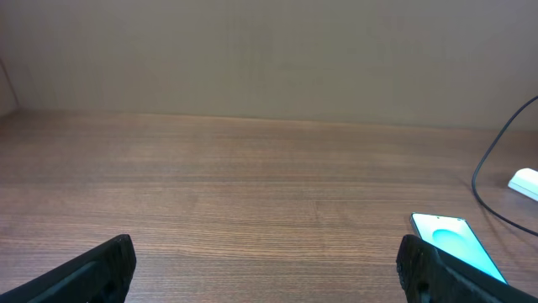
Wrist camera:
Is the tool tip left of the phone near <445, 231>?
Yes
What is the forward (approach-axis) distance from the jaw tips to the phone near <445, 231>? Reply in plain English.
I'd say 188 mm.
